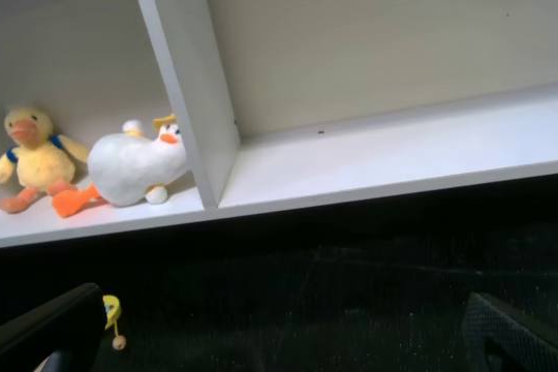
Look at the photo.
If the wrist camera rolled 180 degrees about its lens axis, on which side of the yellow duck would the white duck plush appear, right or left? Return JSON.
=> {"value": "left"}
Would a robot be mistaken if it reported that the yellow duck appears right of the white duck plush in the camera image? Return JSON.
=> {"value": "yes"}
